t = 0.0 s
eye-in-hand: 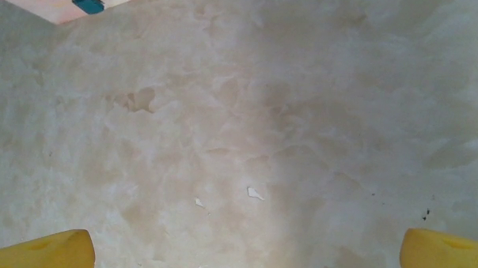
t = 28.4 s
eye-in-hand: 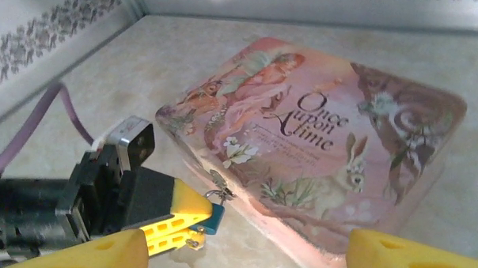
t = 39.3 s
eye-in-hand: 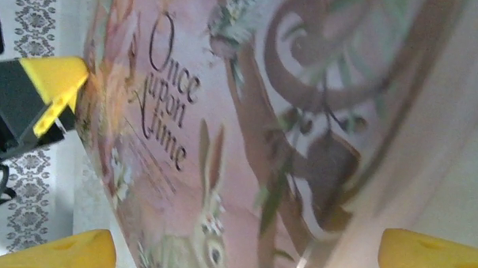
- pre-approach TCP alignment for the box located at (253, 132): 0.2 cm right, 3.1 cm up
